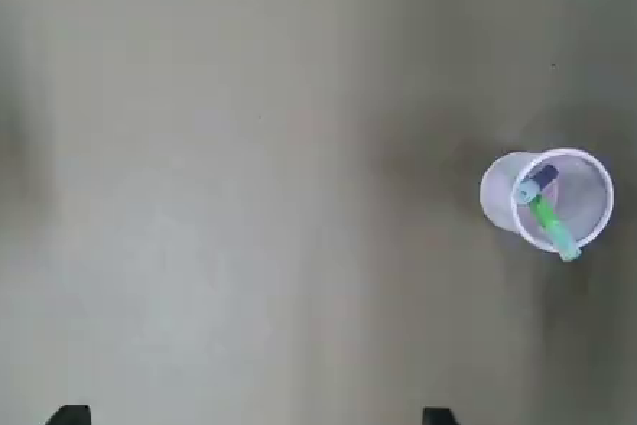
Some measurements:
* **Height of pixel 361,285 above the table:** 0 mm
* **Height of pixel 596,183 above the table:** 78 mm
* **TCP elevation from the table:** 433 mm
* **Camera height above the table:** 580 mm
